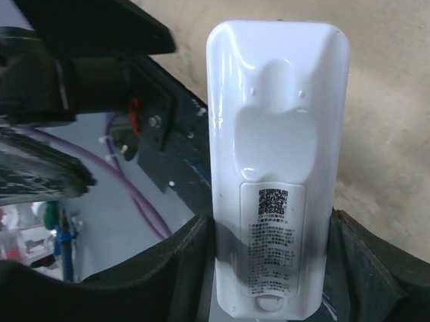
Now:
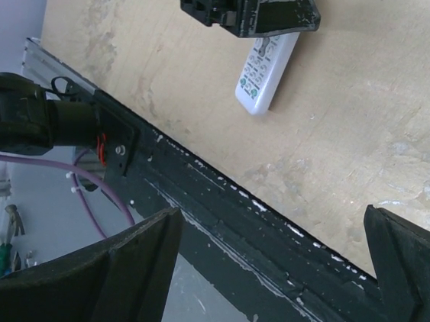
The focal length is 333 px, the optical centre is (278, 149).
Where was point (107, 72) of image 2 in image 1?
hidden
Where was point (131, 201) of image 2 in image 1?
[171, 183]
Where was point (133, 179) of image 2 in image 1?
[171, 157]
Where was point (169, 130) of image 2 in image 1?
hidden
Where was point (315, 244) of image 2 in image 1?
hidden
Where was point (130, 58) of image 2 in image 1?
[162, 1]
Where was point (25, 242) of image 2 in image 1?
[69, 199]
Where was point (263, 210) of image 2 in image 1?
hidden
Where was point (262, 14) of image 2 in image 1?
moved
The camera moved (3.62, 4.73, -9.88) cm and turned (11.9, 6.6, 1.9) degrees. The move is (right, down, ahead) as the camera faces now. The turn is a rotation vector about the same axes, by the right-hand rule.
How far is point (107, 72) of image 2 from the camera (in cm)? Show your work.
Match in image 1: hidden, so can't triangulate
Depth ≈ 48.0 cm
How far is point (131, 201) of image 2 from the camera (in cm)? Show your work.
Match in image 1: (171, 183)
Lens distortion: small
Without the rotation = (171, 183) rotated by (-11.9, -6.6, -1.9) degrees = (123, 264)
Parallax in y = 264 - 201 = 63 px
Pixels from centre = 264 - 149 = 115 px
Depth = (focal length * move down - pixels from centre * move ahead) / parallax = (333 * 4.73 - 115 * (-9.88)) / 63 = (1575.09 - (-1136.2)) / 63 = 2711.29 / 63 = 43.0 cm
